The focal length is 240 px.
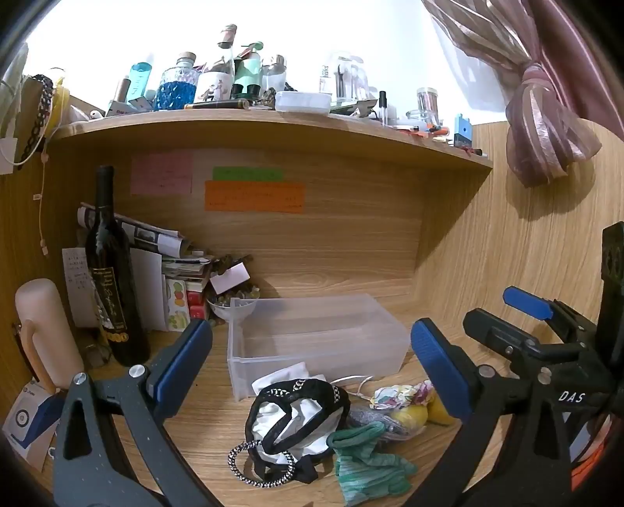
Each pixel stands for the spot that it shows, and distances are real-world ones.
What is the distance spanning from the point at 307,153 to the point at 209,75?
27.1cm

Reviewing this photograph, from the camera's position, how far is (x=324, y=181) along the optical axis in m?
0.495

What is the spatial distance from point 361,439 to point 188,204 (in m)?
0.481

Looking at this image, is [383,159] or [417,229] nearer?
[383,159]

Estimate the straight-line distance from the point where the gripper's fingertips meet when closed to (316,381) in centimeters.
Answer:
11.6

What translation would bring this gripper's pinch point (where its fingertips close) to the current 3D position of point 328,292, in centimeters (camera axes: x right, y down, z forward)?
(4.1, 6.1, 43.4)

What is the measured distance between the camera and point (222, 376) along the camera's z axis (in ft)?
0.981

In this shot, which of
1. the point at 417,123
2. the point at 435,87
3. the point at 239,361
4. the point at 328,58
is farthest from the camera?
the point at 435,87

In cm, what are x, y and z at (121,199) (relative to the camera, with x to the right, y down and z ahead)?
(-40.5, -11.3, 38.5)

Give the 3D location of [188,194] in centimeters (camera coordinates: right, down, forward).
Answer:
(-24.8, -11.8, 43.0)

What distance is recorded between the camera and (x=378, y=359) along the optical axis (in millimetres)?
301

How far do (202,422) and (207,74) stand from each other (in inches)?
17.30

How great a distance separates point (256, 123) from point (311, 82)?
0.882 ft

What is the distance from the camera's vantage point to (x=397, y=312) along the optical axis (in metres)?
0.532

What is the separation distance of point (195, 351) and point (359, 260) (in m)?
0.509

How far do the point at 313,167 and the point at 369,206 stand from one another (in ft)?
0.516

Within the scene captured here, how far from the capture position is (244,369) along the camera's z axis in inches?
9.62

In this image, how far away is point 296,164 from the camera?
0.471 m

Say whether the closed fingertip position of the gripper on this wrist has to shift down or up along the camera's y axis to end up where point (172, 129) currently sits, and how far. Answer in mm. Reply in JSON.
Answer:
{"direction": "up", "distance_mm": 198}

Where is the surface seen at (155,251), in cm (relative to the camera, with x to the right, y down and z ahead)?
(-25.0, -0.1, 32.7)

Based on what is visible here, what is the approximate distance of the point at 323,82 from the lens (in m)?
0.395

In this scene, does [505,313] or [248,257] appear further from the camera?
[248,257]

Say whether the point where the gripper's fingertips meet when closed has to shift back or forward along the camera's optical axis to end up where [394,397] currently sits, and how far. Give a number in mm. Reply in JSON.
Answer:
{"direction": "forward", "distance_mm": 82}

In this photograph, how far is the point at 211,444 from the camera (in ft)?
0.603

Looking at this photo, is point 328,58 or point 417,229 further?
point 417,229

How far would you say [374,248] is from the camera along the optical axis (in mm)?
567

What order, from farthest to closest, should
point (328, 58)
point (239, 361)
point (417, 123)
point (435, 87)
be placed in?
point (435, 87), point (328, 58), point (417, 123), point (239, 361)
